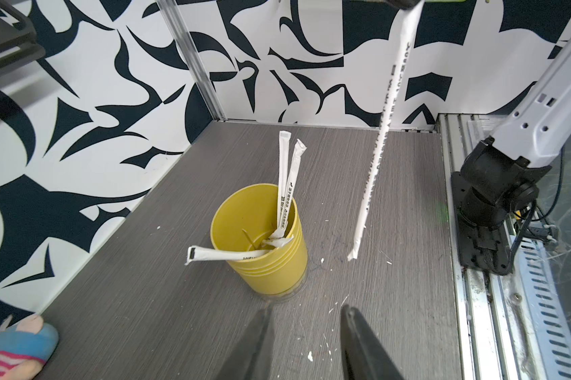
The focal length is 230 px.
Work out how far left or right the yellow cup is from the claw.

0.093 m to the left, more or less.

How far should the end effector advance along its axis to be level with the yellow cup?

Still 0.239 m.

